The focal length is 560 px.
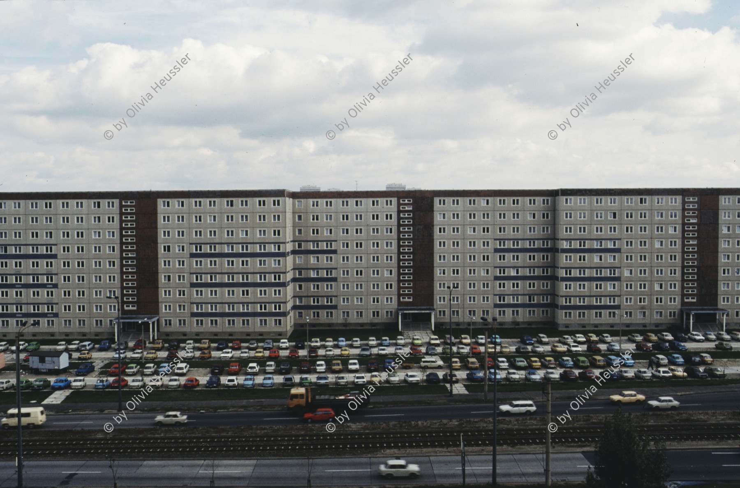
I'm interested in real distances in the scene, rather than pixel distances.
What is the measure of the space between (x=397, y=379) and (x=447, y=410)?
10923mm

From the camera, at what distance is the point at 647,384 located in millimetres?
61469

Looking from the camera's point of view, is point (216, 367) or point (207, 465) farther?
point (216, 367)

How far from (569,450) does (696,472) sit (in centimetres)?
852

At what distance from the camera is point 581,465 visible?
4047 centimetres

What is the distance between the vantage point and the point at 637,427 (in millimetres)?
46781

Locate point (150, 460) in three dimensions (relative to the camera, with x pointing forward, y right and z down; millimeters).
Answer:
(42219, -16542, 16264)

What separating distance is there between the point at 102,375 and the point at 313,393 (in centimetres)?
2726

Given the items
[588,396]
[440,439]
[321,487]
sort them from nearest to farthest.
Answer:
[321,487], [440,439], [588,396]

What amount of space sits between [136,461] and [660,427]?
42.7m

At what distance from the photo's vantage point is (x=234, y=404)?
55.7m

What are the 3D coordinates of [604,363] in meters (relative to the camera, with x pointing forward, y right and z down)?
(68.50, 28.70, 14.59)

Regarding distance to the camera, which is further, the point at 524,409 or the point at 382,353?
the point at 382,353

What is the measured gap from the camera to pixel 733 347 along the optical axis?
79500mm

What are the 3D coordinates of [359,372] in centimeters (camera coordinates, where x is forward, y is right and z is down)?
(6856, -123, 1576)

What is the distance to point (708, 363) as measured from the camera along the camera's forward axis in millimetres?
70688

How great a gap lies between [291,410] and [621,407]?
3139 cm

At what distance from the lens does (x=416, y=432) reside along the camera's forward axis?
47.5m

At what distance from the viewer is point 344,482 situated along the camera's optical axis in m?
38.1

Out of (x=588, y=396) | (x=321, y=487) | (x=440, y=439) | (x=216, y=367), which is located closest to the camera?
(x=321, y=487)

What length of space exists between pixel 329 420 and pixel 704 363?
50.3 metres

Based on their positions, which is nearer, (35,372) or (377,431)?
(377,431)

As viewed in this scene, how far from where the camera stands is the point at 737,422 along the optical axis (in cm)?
4912
